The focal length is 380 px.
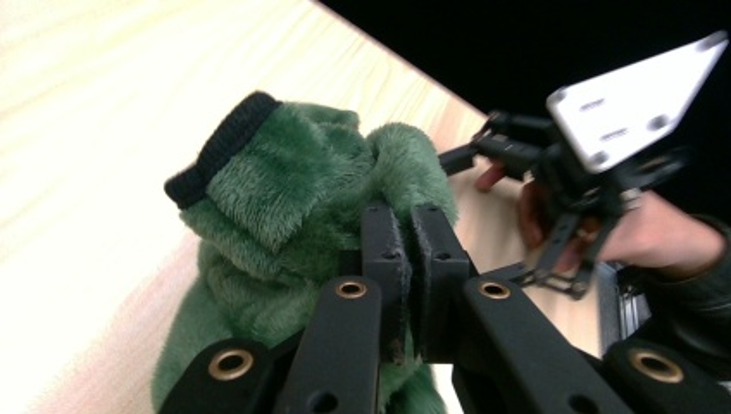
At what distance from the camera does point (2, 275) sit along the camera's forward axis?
0.160 m

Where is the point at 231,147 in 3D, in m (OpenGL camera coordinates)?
(-0.043, 0.019, -0.121)

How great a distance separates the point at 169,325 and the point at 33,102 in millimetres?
149

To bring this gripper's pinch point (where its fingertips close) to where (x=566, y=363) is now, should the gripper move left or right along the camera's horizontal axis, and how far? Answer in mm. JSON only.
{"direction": "right", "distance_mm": 19}

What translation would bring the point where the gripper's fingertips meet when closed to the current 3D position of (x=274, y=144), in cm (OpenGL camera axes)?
(-4.0, 2.9, -1.1)

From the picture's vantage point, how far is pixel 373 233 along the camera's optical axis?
0.091m

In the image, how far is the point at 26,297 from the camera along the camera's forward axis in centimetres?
15.9

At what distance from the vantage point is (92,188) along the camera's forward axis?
19.4 cm

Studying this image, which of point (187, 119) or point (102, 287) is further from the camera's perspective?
point (187, 119)

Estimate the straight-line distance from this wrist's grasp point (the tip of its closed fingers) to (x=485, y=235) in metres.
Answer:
0.203

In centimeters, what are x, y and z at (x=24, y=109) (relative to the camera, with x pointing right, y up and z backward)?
(-18.5, 5.3, -20.2)

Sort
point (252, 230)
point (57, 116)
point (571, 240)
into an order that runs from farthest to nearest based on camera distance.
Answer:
point (571, 240) → point (57, 116) → point (252, 230)

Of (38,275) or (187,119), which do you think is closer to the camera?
(38,275)

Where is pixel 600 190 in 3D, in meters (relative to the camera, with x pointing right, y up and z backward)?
(0.148, 0.010, -0.234)

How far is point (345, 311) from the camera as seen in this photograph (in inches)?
2.55

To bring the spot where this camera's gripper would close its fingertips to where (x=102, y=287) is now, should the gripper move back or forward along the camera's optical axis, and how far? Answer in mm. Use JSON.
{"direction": "forward", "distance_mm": 58}

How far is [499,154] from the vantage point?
27.7 cm

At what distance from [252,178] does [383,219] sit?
4.9cm

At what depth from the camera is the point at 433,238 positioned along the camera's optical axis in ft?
0.282

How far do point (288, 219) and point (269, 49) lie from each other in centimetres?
24.1

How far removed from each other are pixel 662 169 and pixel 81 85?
352 mm

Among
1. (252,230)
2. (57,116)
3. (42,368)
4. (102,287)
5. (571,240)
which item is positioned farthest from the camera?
(571,240)

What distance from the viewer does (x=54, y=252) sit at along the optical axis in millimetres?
172

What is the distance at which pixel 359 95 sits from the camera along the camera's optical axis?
32.7cm

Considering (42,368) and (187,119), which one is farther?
(187,119)

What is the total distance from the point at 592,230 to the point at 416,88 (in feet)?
0.677
